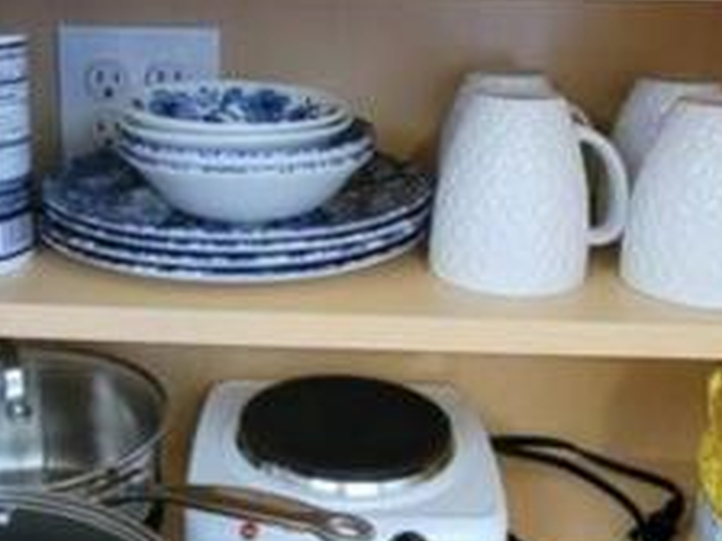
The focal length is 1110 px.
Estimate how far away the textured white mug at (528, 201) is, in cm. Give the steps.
Opposite edges: (528, 77), (528, 299)
True size ≈ 14.0 cm
Size in the image = 299 - 77 = 222 px
Distance = focal length * true size / size in the image = 1110 * 14.0 / 222 = 70.0 cm
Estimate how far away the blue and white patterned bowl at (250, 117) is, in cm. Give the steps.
Opposite edges: (119, 116), (353, 116)
True size ≈ 15.7 cm
Size in the image = 353 - 119 = 234 px
Distance = focal length * true size / size in the image = 1110 * 15.7 / 234 = 74.5 cm
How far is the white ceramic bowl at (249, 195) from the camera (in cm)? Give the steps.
Opposite edges: (137, 170), (363, 165)
True size ≈ 14.5 cm
Size in the image = sqrt((363 - 137)^2 + (170 - 165)^2) = 226 px
Distance = focal length * true size / size in the image = 1110 * 14.5 / 226 = 71.2 cm
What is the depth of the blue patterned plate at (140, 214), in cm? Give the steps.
Opposite edges: (41, 199), (431, 202)
True size ≈ 26.7 cm
Size in the image = sqrt((431 - 41)^2 + (202 - 199)^2) = 390 px
Distance = focal length * true size / size in the image = 1110 * 26.7 / 390 = 76.0 cm
